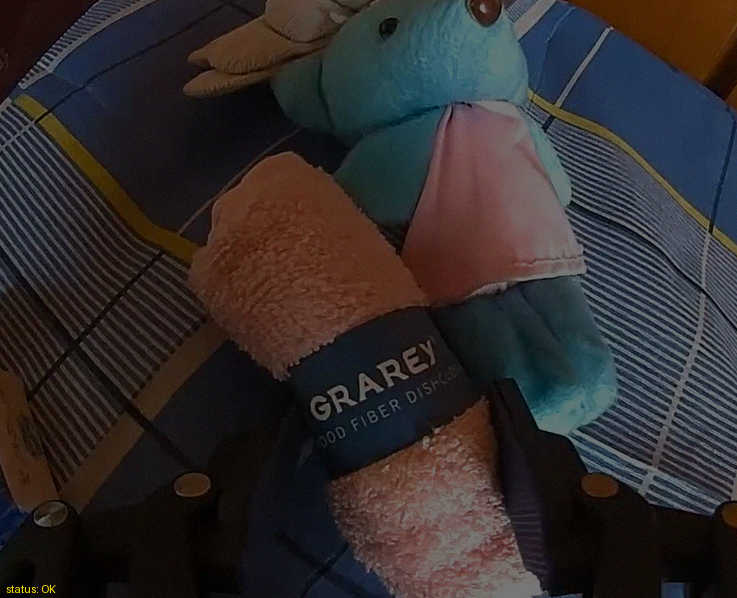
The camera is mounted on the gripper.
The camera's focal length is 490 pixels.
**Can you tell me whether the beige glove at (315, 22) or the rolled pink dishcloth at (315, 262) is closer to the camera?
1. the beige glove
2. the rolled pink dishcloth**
2.

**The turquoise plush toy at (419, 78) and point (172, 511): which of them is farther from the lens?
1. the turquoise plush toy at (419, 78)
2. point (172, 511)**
1.

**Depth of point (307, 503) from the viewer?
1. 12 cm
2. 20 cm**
1.

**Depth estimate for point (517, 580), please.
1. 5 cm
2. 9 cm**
2.

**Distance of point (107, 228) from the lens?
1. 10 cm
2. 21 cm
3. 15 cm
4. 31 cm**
3.

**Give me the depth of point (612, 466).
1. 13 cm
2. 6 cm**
1.

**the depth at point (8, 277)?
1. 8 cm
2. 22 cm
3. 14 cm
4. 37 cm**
3.

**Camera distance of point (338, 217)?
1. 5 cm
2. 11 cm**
2.

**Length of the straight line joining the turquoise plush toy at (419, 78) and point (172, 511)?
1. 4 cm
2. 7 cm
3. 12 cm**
3.

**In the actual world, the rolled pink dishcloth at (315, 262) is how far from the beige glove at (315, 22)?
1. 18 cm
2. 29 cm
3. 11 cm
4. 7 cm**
3.

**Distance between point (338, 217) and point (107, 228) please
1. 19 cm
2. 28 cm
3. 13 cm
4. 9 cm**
4.

